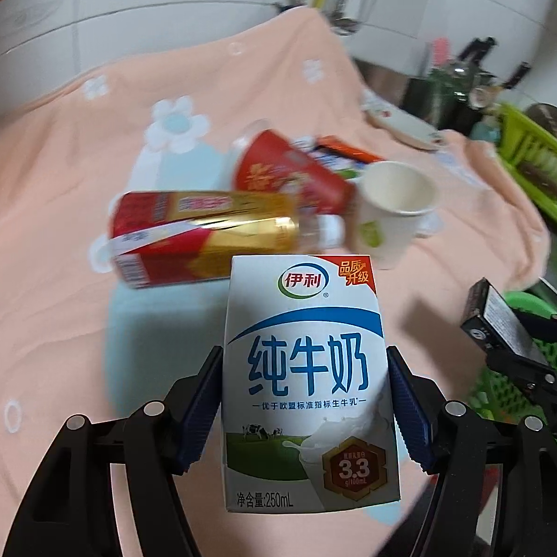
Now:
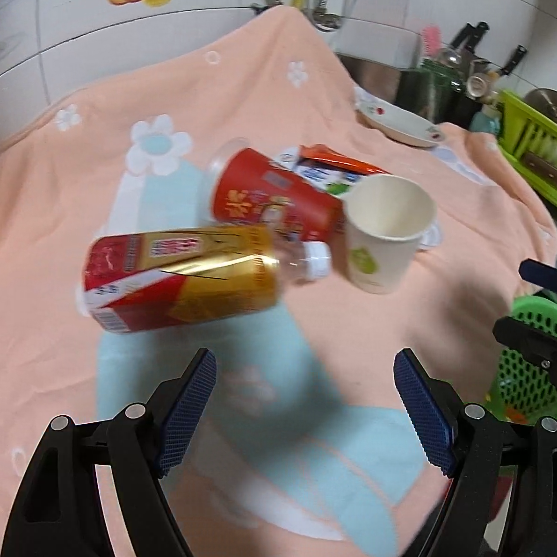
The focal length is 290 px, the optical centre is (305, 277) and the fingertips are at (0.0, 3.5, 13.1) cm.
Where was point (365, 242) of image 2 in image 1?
[374, 216]
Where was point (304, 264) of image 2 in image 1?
[317, 234]
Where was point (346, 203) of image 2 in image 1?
[357, 184]
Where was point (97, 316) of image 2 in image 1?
[119, 264]
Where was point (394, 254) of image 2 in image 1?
[398, 231]
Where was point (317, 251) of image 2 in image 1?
[330, 222]
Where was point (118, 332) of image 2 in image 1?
[135, 285]
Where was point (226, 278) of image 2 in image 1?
[251, 234]
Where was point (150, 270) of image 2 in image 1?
[178, 221]
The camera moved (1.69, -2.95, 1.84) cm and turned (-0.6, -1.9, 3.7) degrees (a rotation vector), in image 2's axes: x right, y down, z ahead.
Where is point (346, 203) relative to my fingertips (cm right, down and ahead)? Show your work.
In image 1: (357, 184)
Lens distortion: too large to triangulate
Depth by eye ≈ 19.7 cm
Right of the camera ≈ 2.9 cm
Down from the camera ≈ -5.2 cm
From the fingertips = (right, down, depth) − fingertips = (2.9, -5.2, 19.7) − (0.0, 3.5, 13.1) = (2.9, -8.7, 6.6) cm
Between the fingers? no
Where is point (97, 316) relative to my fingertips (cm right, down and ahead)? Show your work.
In image 1: (119, 264)
Lens distortion: too large to triangulate
Depth by eye ≈ 16.2 cm
Right of the camera ≈ -14.5 cm
Down from the camera ≈ 2.7 cm
From the fingertips = (right, down, depth) − fingertips = (-14.5, 2.7, 16.2) − (0.0, 3.5, 13.1) = (-14.5, -0.8, 3.1) cm
Between the fingers? no
